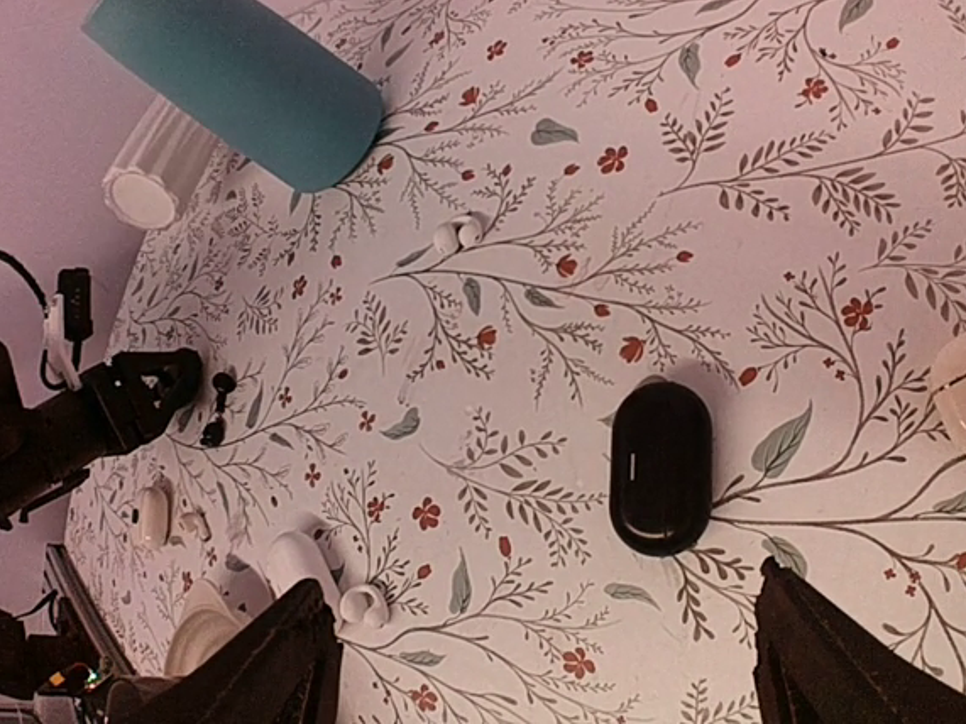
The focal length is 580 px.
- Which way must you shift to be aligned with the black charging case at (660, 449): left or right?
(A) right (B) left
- A
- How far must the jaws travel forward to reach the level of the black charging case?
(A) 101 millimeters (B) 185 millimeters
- A
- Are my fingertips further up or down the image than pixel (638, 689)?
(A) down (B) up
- B
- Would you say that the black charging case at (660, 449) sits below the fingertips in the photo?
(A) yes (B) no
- B
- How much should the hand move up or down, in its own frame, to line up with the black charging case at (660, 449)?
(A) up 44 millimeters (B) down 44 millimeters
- B
